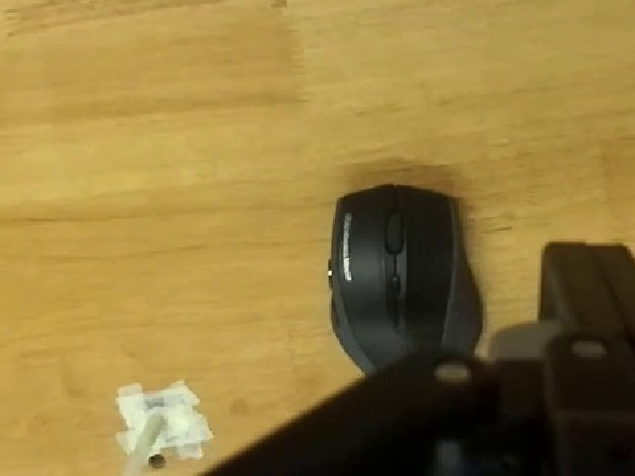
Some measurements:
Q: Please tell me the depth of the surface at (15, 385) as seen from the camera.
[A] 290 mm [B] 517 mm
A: [B] 517 mm
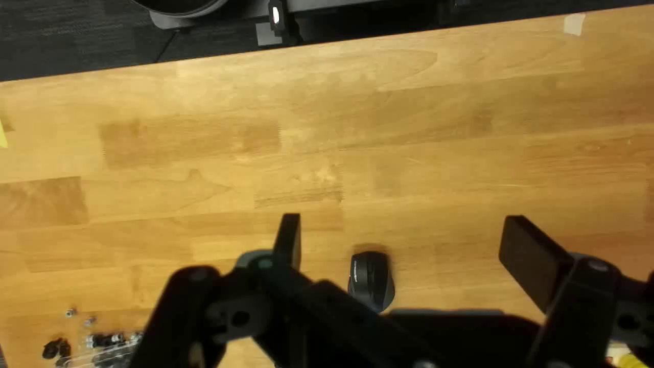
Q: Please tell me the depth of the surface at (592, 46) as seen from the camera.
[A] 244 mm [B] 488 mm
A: [B] 488 mm
